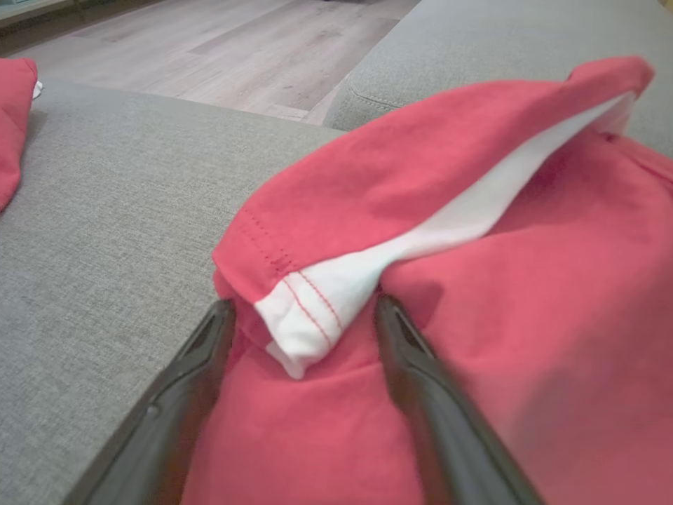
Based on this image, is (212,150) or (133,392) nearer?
(133,392)

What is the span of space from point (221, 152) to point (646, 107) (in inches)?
16.95

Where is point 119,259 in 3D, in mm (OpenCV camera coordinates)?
(-102, 3, 153)

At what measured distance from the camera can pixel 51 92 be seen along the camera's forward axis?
293mm

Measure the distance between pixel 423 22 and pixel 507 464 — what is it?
0.640m

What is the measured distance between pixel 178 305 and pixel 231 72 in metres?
1.436

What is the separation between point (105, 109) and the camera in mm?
269

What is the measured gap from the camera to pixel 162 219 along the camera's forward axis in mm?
175

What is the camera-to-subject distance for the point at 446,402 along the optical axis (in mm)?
73

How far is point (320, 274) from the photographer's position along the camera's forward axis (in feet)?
0.360

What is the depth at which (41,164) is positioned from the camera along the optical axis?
206mm

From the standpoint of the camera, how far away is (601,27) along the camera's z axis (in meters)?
0.544

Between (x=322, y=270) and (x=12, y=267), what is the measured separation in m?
0.151

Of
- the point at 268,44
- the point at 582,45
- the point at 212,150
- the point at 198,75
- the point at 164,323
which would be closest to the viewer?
the point at 164,323

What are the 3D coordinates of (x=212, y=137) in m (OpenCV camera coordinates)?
(-0.088, -0.081, 0.243)

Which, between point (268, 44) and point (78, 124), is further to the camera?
point (268, 44)

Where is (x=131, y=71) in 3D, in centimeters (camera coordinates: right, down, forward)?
(-80.0, -70.9, 131.8)

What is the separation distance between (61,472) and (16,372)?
0.151ft

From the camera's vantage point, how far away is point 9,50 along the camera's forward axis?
1.477 metres

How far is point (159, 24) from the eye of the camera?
1.760m

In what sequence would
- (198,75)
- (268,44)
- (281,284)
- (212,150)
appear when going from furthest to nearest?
(268,44) > (198,75) > (212,150) > (281,284)

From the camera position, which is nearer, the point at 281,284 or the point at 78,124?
the point at 281,284
